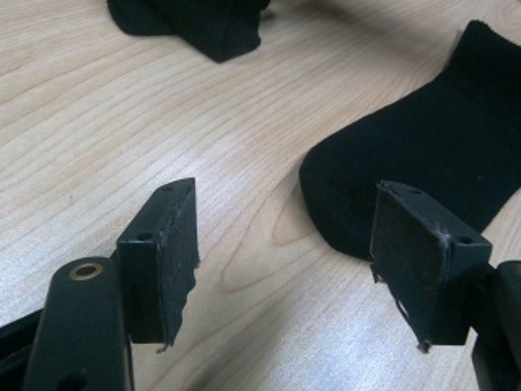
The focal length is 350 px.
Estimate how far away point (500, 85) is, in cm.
24.0
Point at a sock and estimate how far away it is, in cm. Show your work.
Pixel: (461, 140)
Edge pixels: (398, 101), (491, 218)
Apparent size = sqrt((491 - 398)**2 + (218 - 101)**2) = 149 px
True size ~ 8.2 cm
Depth = focal length * true size / apparent size = 350 * 8.2 / 149 = 19.3 cm
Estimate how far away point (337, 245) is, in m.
0.142
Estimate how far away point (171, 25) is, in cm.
18.9
